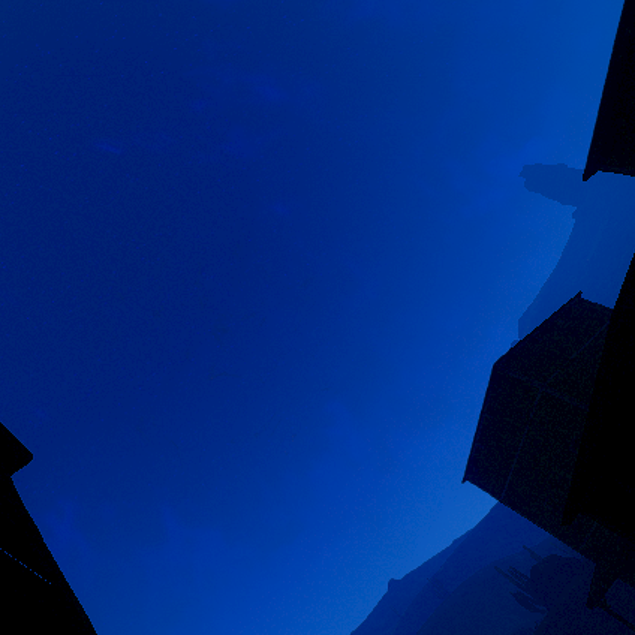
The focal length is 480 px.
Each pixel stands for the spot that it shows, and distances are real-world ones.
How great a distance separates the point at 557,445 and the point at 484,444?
150 inches

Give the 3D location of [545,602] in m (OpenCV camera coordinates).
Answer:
(21.29, 27.02, 43.75)

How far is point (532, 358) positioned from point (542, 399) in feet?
7.07

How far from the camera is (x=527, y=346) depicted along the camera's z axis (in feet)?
76.3

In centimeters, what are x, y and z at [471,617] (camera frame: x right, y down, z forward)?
(2109, 4188, 6353)

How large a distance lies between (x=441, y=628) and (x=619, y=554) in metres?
58.2

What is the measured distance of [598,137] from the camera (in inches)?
503

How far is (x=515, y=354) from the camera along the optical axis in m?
22.6

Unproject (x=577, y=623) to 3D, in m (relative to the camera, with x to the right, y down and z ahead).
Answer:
(19.59, 23.42, 35.34)

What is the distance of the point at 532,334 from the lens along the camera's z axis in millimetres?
23751

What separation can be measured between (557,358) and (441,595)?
70.9 metres

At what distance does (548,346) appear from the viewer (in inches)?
914

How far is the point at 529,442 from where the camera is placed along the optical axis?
22415mm

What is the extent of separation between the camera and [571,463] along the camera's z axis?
2124 cm

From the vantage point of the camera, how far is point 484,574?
70826mm

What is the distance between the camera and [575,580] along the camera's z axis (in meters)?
39.4
